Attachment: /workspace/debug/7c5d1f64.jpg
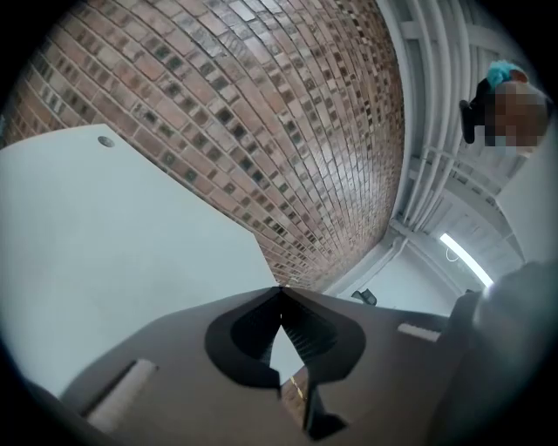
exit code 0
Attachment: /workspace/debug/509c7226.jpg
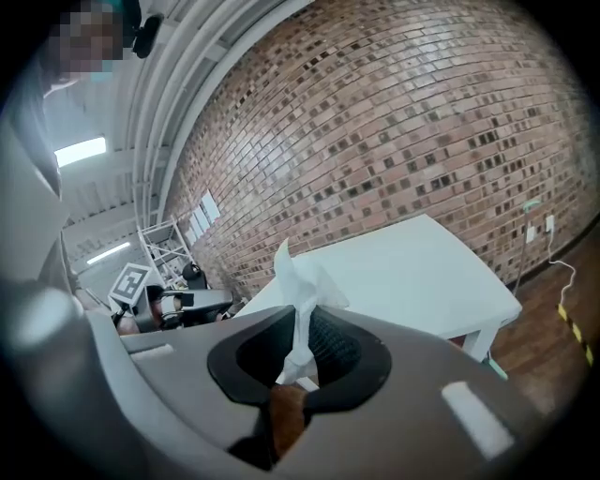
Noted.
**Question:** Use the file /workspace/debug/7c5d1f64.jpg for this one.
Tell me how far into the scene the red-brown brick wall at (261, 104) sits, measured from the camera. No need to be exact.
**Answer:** Around 37 cm.

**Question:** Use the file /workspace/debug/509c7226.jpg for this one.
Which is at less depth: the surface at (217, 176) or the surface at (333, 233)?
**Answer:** The surface at (333, 233).

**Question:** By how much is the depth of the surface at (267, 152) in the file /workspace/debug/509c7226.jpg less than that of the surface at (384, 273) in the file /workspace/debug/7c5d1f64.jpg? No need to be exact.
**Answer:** 151 cm.

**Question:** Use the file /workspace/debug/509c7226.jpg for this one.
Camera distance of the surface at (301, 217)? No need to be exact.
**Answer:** Around 84 cm.

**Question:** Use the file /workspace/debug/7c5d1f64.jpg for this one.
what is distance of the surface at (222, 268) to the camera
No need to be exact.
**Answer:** Around 31 cm.

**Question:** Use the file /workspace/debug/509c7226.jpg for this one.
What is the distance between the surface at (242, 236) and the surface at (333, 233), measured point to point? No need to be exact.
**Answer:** Around 78 cm.

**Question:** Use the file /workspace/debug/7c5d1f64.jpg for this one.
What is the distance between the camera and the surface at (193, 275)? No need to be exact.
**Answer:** Around 22 cm.

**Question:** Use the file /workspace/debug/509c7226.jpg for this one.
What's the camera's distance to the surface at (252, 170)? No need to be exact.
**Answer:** Around 87 cm.

